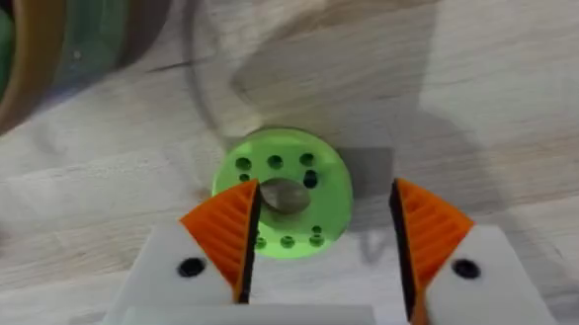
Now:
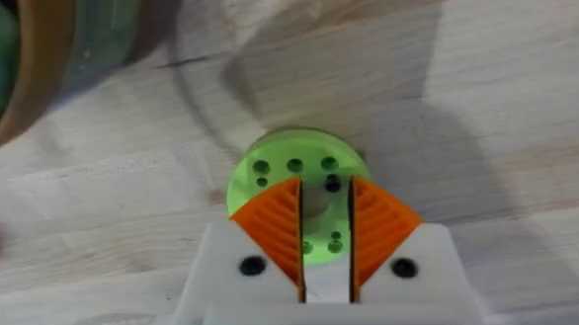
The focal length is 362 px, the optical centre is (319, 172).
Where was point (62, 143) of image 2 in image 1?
[57, 144]
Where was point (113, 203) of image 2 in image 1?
[104, 202]
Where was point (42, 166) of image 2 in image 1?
[37, 166]
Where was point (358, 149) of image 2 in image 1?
[335, 146]
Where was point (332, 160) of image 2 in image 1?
[311, 156]
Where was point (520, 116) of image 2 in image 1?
[487, 114]
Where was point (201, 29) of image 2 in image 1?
[186, 35]
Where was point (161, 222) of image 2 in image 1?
[151, 220]
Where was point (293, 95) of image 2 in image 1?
[274, 96]
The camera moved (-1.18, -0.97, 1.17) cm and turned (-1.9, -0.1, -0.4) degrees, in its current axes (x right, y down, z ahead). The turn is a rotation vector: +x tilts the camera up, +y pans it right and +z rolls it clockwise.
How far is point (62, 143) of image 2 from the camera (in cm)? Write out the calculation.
In image 1: (57, 144)
Lens distortion: small
Corrected for the turn = (57, 144) rotated by (1.9, 0.1, 0.4) degrees = (57, 130)
Disparity in y = 130 - 143 = -13 px
Pixels from centre = 130 - 172 = -42 px
Depth = (focal length × move down - pixels from centre × move ahead) / disparity = (362 × (-0.97) - (-42) × 1.17) / (-13) = (-351.14 - (-49.14)) / (-13) = -302 / (-13) = 23.2 cm
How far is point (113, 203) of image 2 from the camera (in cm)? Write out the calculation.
In image 1: (104, 202)
Lens distortion: small
Corrected for the turn = (104, 202) rotated by (1.9, 0.1, 0.4) degrees = (105, 188)
Disparity in y = 188 - 203 = -15 px
Pixels from centre = 188 - 172 = 16 px
Depth = (focal length × move down - pixels from centre × move ahead) / disparity = (362 × (-0.97) - 16 × 1.17) / (-15) = (-351.14 - 18.72) / (-15) = -369.86 / (-15) = 24.7 cm
